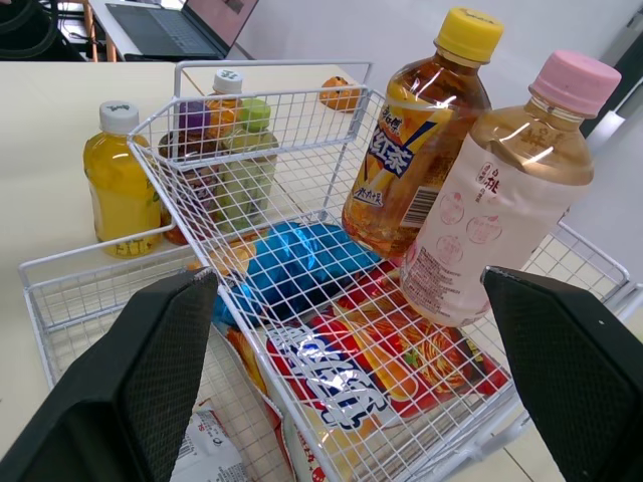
Please identify which of the laptop at (175, 25) and point (165, 288) is nearest the camera.
Point (165, 288) is in front.
Roughly how far is point (420, 384) from point (165, 288) in the actual scene in centimetres? Round it.
Roughly 26 cm in a straight line.
Estimate the camera's range to point (62, 337). Use centimetres. Round it.
Its depth is about 34 cm.
Please tell me whether point (575, 373) or point (301, 421) is farther from the camera.
point (301, 421)
I want the depth gap: how far behind point (420, 384) is point (110, 228) in centimetres? Round it.
9 cm behind.
Using depth, how far is the laptop at (175, 25) from point (575, 373) in centimetres? Round it.
roughly 122 cm
How far off is point (154, 315) from whoever took this picture in centimetres? Round it.
Estimated at 7 cm.
